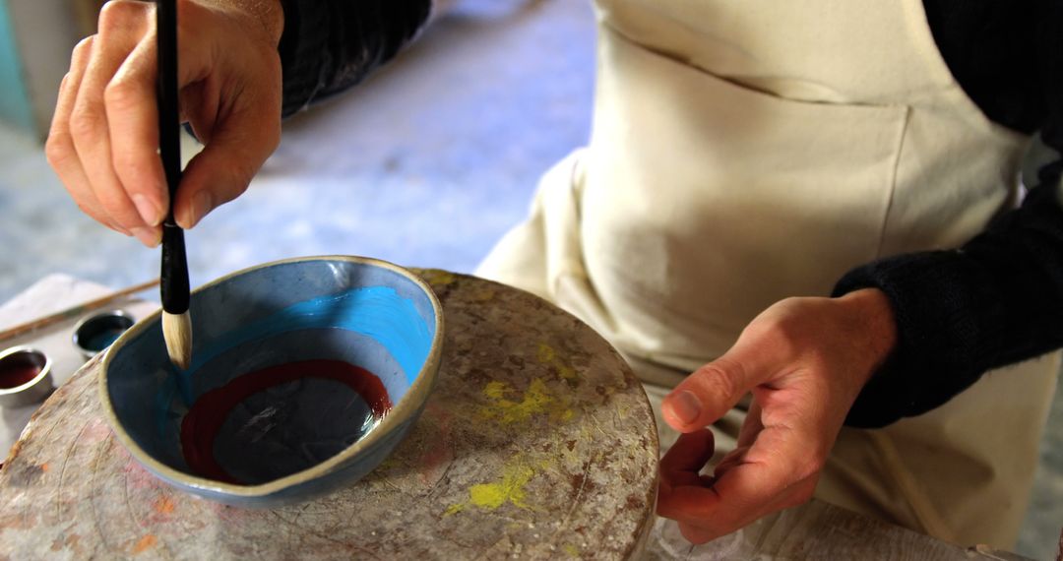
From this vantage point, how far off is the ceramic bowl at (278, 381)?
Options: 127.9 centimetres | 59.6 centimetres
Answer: 59.6 centimetres
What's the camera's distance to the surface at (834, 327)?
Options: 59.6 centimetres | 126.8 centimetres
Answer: 59.6 centimetres
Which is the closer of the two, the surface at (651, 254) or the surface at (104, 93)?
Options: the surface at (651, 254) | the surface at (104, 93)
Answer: the surface at (104, 93)
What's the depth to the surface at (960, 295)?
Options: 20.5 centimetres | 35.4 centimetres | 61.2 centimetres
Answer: 61.2 centimetres
